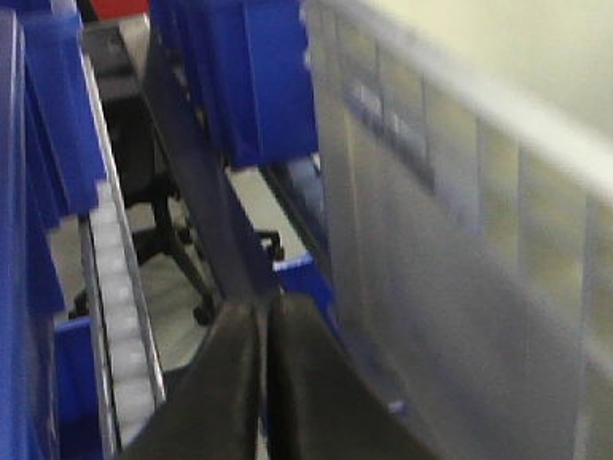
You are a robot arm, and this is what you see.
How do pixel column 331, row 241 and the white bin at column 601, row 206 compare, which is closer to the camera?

The white bin at column 601, row 206 is closer to the camera.

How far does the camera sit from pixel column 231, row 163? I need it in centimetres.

It's roughly 66.9 cm from the lens.

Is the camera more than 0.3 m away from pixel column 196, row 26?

Yes

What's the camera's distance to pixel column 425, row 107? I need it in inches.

About 10.1 in.

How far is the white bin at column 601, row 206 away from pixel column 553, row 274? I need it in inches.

It's about 1.6 in.

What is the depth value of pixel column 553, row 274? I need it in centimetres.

Maybe 21.9 cm.

